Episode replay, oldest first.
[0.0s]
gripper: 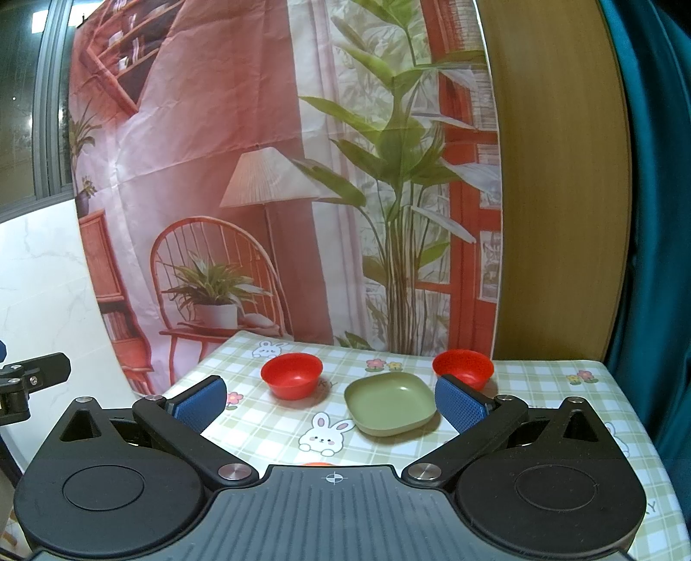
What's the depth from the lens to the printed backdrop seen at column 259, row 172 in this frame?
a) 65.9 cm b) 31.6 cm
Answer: a) 65.9 cm
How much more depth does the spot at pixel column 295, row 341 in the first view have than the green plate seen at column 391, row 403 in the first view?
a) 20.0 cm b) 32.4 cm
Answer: b) 32.4 cm
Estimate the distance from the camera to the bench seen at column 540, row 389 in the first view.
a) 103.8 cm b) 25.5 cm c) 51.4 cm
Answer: c) 51.4 cm
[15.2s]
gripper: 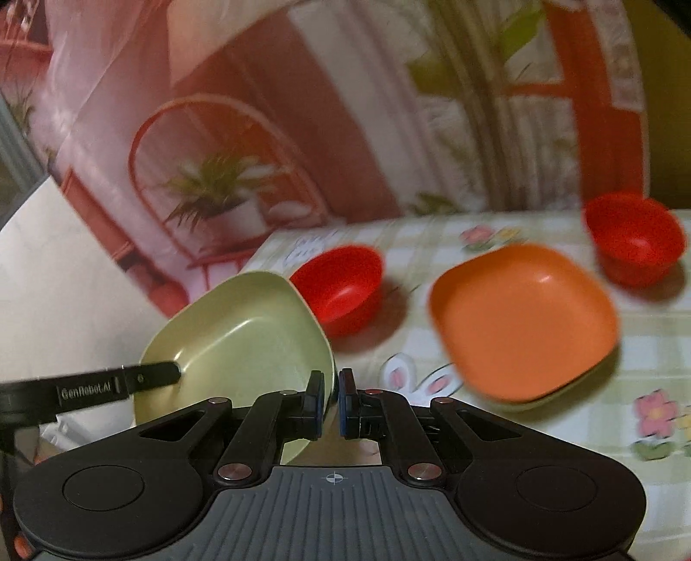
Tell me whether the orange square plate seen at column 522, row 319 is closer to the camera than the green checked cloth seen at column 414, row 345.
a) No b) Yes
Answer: b) Yes
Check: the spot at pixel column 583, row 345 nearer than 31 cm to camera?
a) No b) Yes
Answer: b) Yes
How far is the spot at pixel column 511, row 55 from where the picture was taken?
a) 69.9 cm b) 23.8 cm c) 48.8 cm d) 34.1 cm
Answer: b) 23.8 cm
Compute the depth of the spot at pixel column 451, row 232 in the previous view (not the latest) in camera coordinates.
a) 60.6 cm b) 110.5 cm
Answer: a) 60.6 cm
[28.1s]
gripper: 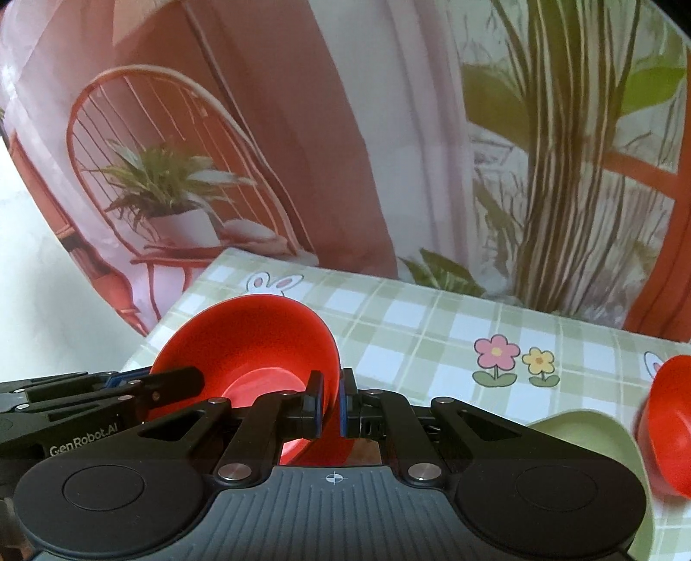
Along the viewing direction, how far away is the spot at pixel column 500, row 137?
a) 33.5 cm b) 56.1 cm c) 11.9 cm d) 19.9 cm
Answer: d) 19.9 cm
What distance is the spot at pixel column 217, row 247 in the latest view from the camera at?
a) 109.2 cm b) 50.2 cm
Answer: b) 50.2 cm
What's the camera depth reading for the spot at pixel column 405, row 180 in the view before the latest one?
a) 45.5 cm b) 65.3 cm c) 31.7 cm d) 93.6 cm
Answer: a) 45.5 cm
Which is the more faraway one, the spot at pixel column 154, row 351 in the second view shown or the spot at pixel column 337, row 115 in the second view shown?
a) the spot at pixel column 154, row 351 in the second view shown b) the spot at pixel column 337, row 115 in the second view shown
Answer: b) the spot at pixel column 337, row 115 in the second view shown
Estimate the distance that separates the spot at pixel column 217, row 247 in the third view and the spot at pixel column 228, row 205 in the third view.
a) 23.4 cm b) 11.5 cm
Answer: b) 11.5 cm
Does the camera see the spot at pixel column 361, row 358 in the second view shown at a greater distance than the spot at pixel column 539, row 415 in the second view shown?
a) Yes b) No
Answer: a) Yes
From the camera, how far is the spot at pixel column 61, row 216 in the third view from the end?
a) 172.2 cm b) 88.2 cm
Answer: b) 88.2 cm
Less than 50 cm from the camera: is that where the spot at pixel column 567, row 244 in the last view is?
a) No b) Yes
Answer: b) Yes
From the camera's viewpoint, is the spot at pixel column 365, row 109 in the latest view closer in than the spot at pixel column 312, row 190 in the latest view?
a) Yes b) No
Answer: a) Yes
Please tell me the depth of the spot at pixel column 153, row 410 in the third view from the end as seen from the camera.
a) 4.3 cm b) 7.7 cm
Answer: b) 7.7 cm
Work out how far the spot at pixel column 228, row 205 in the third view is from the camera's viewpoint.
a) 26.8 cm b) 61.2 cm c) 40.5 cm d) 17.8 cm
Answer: c) 40.5 cm
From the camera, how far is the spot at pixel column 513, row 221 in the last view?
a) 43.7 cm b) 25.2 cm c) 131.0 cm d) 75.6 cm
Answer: b) 25.2 cm
